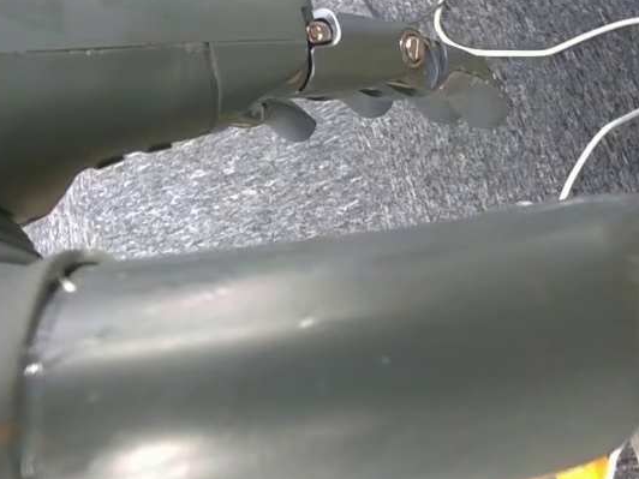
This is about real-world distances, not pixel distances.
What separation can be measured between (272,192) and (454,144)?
23.2cm

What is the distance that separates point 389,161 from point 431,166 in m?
0.050

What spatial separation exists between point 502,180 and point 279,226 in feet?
0.884

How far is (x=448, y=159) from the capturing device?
22.34 inches

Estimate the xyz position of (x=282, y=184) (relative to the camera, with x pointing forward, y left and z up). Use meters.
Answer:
(0.651, 0.044, 0.069)

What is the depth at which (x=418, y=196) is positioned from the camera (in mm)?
576

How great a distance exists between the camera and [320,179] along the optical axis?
24.85 inches

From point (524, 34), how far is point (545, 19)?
2.7cm

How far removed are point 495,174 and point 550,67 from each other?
0.425 ft

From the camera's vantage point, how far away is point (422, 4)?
23.93 inches

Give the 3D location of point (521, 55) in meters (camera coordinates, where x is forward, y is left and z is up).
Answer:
(0.550, -0.223, 0.202)

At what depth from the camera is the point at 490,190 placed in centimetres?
54.2

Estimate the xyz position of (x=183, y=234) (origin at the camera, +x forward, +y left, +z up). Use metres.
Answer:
(0.701, 0.177, 0.006)

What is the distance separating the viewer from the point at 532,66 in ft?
1.784

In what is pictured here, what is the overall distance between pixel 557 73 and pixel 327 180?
0.283 meters

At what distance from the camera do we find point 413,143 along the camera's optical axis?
1.926ft

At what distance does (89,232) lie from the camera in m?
0.766

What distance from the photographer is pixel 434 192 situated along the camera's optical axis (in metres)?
0.568
